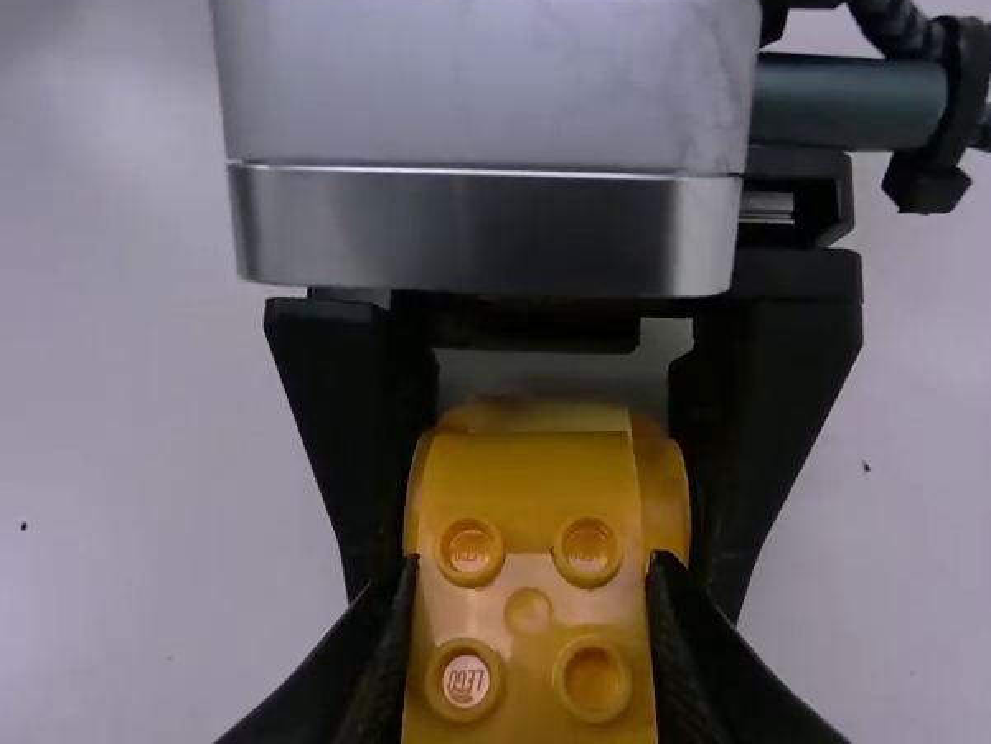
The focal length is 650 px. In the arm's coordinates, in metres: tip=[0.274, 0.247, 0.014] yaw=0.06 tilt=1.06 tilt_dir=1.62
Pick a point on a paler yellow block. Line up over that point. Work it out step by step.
Paler yellow block: at (544, 503)
Spot straight below the gripper: (534, 592)
Offset right in the image ≈ 0.002 m
Offset up in the image ≈ 0.010 m
Image right, in the arm's axes = (cos(yaw), sin(yaw)) = (cos(0.06), sin(0.06)) = (0.998, 0.060)
Image up, in the arm's axes = (-sin(yaw), cos(yaw)) = (-0.060, 0.998)
Move = offset right × image right + offset up × image up = 0.002 × (0.998, 0.060) + 0.010 × (-0.060, 0.998) = (0.001, 0.010) m
Target = tip + move = (0.274, 0.247) + (0.001, 0.010) = (0.275, 0.257) m
Length of the move = √(0.001² + 0.010²) = 0.010 m
Lined up before the move (within 0.02 m)? 0.010 < 0.02, so yes
